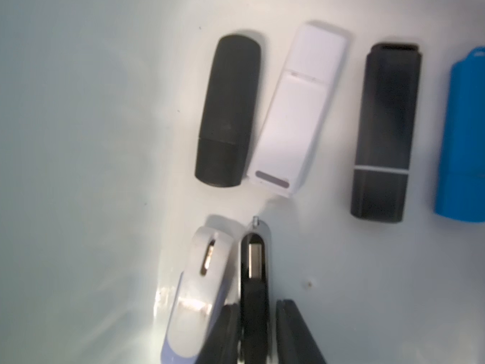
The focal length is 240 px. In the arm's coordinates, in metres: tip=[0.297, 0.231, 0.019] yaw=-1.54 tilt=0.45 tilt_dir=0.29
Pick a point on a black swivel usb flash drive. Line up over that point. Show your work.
Black swivel usb flash drive: at (254, 315)
Where the gripper would land: (253, 324)
Error right in the picture ≈ 0.001 m
Error up in the picture ≈ 0.007 m
Picture right, in the arm's axes = (cos(yaw), sin(yaw)) = (cos(-1.54), sin(-1.54)) = (0.031, -1.000)
Picture up, in the arm's axes = (-sin(yaw), cos(yaw)) = (1.000, 0.031)
Move = error right × picture right + error up × picture up = 0.001 × (0.031, -1.000) + 0.007 × (1.000, 0.031) = (0.007, -0.001) m
Target = tip + move = (0.297, 0.231) + (0.007, -0.001) = (0.304, 0.230) m
Length of the move = √(0.007² + (-0.001)²) = 0.007 m
Lined up before moving (within 0.02 m)? 0.007 < 0.02, so yes
